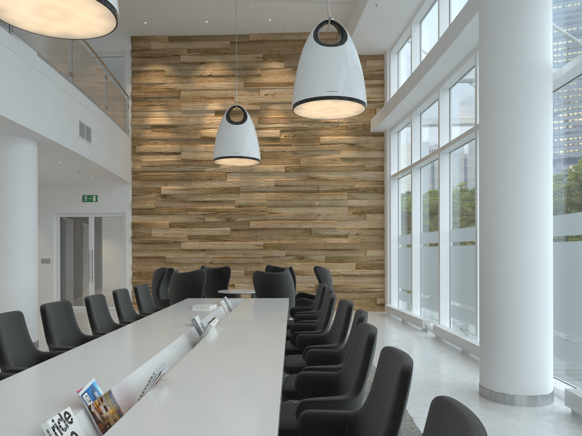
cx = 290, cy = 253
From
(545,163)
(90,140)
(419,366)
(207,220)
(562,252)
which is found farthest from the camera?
(207,220)

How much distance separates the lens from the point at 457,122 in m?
8.27

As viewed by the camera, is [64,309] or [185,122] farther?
[185,122]

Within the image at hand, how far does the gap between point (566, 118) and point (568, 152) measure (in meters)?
0.35

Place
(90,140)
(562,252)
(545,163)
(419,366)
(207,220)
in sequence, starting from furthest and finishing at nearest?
(207,220)
(90,140)
(419,366)
(562,252)
(545,163)

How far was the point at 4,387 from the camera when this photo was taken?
8.37ft

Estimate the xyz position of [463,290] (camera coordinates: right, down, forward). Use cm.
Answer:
(274, 60, 801)

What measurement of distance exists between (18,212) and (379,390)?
260 inches

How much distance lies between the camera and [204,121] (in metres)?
12.2

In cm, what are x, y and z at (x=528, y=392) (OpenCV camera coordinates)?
(218, 128, 461)

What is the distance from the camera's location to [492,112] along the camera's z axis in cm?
477

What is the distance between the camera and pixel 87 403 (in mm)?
2208

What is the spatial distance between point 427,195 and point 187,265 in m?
5.90

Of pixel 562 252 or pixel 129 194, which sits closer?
pixel 562 252

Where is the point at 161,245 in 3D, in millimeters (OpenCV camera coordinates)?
(-3156, -180, 12303)

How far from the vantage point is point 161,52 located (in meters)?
12.3

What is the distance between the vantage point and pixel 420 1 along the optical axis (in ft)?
31.3

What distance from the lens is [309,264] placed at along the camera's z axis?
1212 centimetres

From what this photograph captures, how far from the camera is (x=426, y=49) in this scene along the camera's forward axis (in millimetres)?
9809

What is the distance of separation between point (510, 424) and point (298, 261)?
8.29m

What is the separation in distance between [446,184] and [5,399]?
25.2ft

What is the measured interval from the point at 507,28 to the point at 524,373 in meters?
3.19

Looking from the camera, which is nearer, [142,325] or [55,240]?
[142,325]
